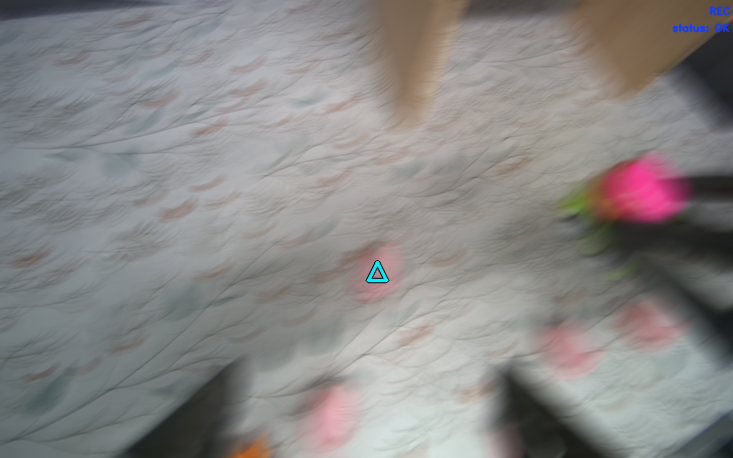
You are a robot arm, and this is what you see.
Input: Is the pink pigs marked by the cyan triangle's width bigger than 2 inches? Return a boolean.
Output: False
